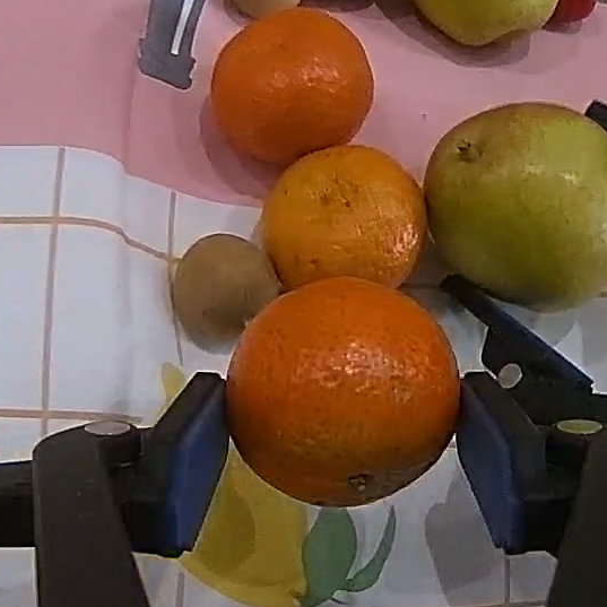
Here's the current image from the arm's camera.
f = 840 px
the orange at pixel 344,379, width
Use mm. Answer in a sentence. The estimated width of the orange at pixel 344,379 is 37 millimeters.
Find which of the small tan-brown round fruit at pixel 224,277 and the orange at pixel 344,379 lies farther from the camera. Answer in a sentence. Seen from the camera, of the small tan-brown round fruit at pixel 224,277 and the orange at pixel 344,379 the further one is the small tan-brown round fruit.
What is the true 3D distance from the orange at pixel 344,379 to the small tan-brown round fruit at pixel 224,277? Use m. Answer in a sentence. The orange at pixel 344,379 and the small tan-brown round fruit at pixel 224,277 are 0.094 meters apart.
